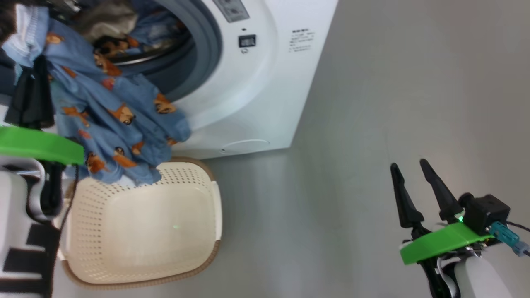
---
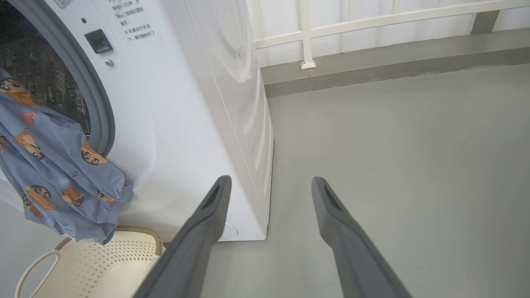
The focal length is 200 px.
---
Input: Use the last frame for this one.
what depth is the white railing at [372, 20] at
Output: 0.835 metres.
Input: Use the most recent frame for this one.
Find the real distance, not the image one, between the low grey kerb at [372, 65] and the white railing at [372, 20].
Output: 0.185 metres.
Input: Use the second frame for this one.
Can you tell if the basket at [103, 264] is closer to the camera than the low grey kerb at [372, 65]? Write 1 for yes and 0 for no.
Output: 1
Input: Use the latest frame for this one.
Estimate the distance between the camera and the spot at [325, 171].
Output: 0.572 metres.
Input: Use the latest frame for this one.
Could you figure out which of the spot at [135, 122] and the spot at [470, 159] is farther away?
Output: The spot at [470, 159].
